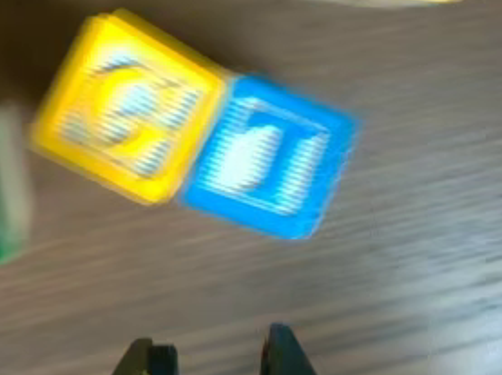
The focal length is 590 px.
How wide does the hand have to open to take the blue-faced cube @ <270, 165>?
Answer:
roughly 0.030 m
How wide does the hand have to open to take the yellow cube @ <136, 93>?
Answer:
roughly 0.032 m
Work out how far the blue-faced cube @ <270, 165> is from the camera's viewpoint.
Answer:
roughly 0.128 m
